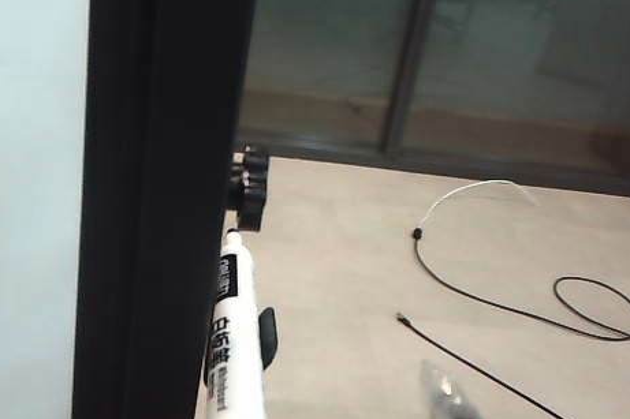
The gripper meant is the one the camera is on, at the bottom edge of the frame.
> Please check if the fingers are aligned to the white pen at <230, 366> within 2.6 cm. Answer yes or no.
no
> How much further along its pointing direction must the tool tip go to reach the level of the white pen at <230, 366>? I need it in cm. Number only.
4.7
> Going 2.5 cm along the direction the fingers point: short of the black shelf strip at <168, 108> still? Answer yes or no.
yes
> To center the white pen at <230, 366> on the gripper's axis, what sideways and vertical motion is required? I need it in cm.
right by 0.1; down by 4.7
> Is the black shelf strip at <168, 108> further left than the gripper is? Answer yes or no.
yes
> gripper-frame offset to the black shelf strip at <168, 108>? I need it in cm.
left by 1.2; up by 2.1; forward by 5.8
